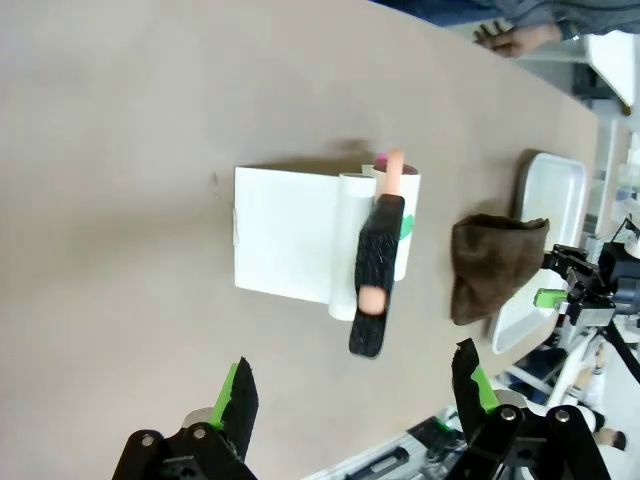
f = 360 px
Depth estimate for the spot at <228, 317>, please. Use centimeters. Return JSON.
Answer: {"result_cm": 31.5}
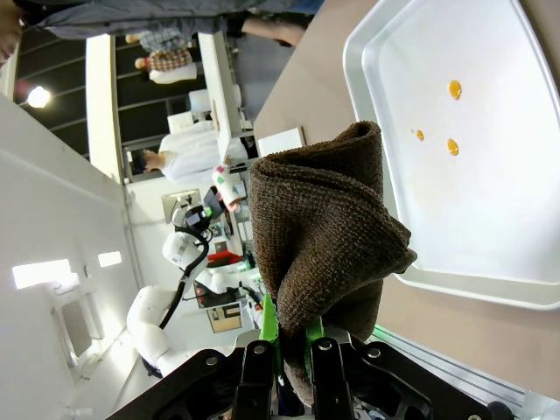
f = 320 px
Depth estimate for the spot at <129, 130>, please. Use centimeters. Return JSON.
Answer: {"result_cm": 555.3}
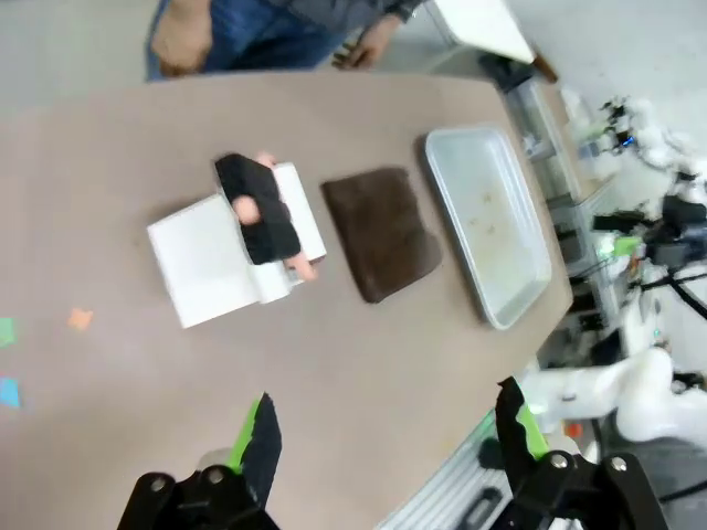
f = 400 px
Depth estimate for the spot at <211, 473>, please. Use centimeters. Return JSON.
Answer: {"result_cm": 9.2}
